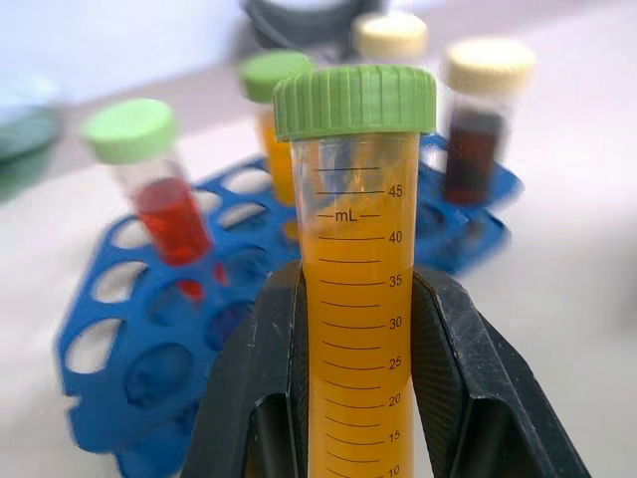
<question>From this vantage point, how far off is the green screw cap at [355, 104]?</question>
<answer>~70 mm</answer>
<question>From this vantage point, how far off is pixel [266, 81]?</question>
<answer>~176 mm</answer>
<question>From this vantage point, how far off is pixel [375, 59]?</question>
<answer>~208 mm</answer>
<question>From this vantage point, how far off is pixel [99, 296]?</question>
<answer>~199 mm</answer>
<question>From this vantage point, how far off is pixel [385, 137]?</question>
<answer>~74 mm</answer>
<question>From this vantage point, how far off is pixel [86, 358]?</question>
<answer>~180 mm</answer>
